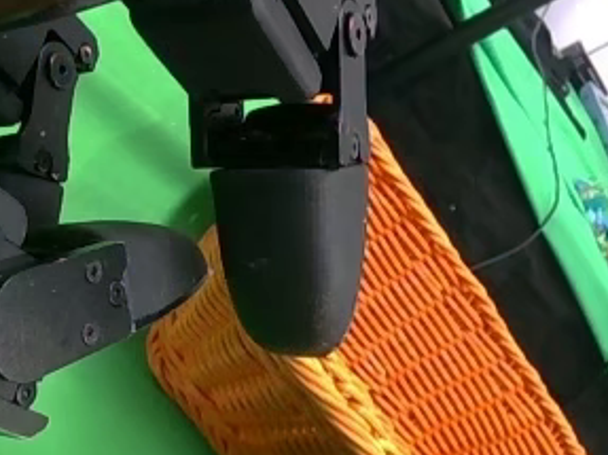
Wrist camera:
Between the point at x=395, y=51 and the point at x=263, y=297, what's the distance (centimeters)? 74.2cm
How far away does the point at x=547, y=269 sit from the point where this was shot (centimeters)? 92.9cm
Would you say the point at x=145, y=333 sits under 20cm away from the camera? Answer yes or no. no
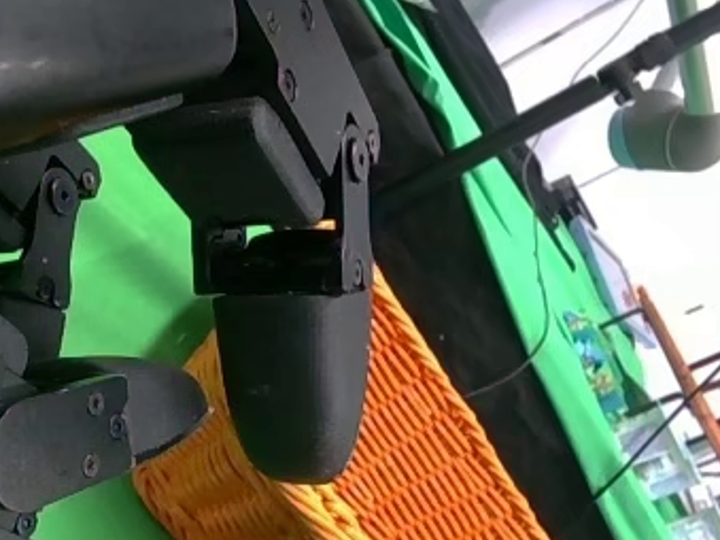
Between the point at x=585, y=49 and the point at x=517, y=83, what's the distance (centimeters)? 15.4cm
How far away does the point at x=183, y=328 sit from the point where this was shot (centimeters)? 40.7cm
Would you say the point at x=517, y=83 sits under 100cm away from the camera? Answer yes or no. no
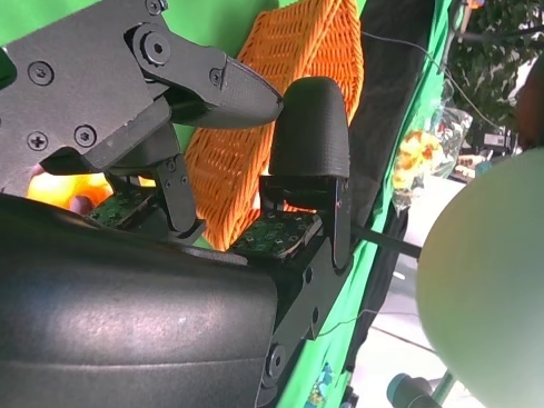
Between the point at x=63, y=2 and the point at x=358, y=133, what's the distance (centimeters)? 82.0cm
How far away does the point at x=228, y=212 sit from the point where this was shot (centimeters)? 32.9cm
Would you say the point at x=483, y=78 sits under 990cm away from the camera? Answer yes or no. yes
